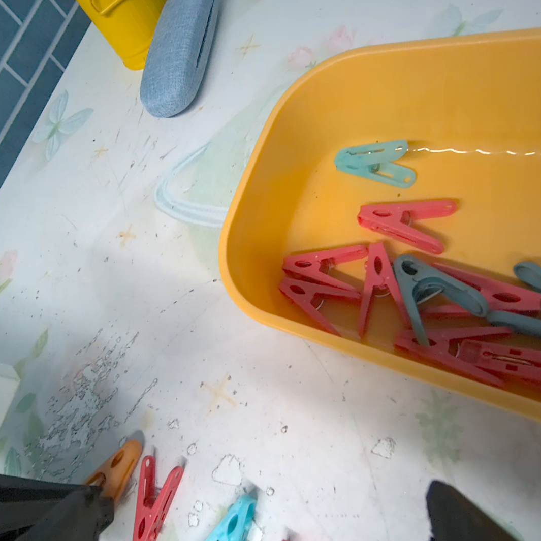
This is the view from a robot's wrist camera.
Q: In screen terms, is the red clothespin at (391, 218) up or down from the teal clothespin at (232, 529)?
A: Up
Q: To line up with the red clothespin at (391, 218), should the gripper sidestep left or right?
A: Right
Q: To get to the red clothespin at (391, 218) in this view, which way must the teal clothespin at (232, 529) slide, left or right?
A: Right
